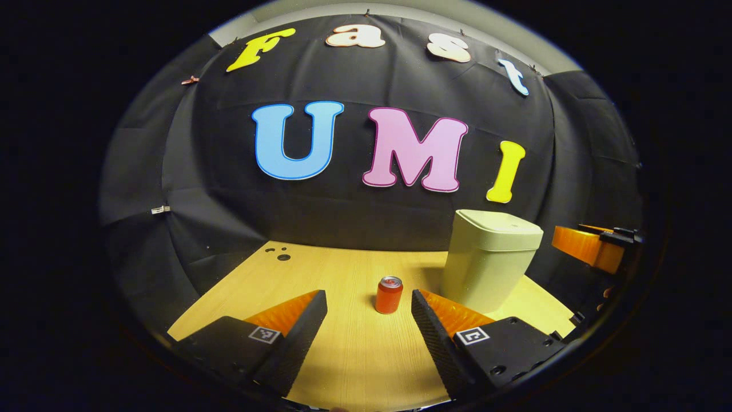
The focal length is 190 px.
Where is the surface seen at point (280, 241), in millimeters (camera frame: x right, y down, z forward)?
(-390, 153, 765)

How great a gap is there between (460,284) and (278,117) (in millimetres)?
788

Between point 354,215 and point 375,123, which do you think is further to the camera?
point 354,215

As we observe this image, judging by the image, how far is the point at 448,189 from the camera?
615mm

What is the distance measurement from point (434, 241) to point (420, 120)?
532 millimetres

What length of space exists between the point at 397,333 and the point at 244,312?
39.1 cm

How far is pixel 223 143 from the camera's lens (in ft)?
1.730

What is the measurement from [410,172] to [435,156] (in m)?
0.110

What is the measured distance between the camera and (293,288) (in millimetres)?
483

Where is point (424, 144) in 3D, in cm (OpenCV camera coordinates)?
(19.7, -26.0, 56.0)

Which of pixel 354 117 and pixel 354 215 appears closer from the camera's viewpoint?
pixel 354 117

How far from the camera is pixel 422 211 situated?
661 mm

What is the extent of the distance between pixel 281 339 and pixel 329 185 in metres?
0.599

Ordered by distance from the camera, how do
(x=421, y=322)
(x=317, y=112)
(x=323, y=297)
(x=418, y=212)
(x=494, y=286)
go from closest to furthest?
(x=421, y=322), (x=323, y=297), (x=494, y=286), (x=317, y=112), (x=418, y=212)

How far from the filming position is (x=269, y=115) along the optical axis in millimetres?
502

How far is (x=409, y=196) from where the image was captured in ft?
2.102

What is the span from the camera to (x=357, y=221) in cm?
69.5

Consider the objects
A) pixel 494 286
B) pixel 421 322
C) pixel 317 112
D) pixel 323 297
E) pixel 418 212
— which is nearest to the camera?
pixel 421 322

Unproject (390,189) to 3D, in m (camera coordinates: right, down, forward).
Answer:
(0.086, -0.092, 0.632)

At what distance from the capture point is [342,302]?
1.465ft

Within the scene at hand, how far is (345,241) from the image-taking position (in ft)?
2.436

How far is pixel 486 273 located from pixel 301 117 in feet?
2.396

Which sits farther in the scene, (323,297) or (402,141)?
(402,141)
